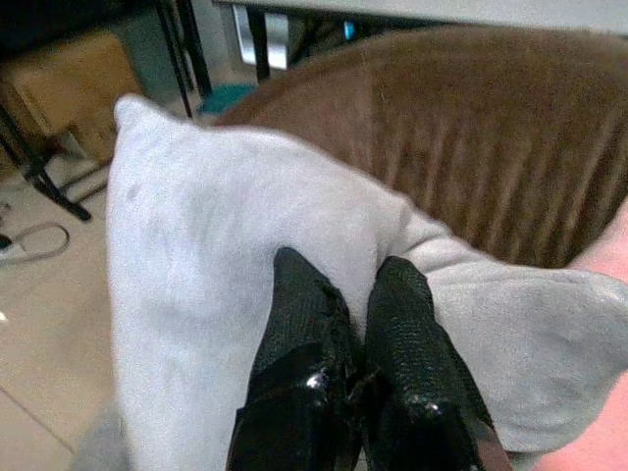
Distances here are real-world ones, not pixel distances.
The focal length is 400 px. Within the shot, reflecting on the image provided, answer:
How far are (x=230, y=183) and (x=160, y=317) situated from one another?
51 mm

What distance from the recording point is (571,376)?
0.093 metres

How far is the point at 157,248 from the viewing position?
0.451ft

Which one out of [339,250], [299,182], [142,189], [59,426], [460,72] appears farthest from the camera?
[59,426]

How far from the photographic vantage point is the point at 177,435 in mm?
131

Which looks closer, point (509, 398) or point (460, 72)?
point (509, 398)

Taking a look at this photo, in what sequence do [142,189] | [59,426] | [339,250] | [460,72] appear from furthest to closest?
1. [59,426]
2. [460,72]
3. [142,189]
4. [339,250]

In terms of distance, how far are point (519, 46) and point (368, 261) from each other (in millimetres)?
551

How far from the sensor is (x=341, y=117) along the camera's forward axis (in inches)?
22.12

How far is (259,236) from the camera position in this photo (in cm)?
10.6

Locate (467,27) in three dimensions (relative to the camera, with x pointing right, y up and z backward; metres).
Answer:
(0.214, 0.291, -0.565)

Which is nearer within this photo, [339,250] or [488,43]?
[339,250]

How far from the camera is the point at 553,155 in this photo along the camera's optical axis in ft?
1.604

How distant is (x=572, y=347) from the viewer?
9.1 centimetres

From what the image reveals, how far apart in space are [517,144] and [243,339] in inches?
19.61

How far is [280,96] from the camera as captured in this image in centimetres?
56.3

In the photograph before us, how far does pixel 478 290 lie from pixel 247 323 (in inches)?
2.45

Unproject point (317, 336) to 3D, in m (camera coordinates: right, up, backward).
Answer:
(0.000, -0.016, -0.064)

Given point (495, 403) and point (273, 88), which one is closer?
point (495, 403)

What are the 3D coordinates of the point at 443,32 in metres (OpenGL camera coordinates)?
(0.178, 0.282, -0.561)

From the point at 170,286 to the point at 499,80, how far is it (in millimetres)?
518

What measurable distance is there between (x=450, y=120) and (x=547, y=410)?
491 millimetres

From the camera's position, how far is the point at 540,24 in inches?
22.67
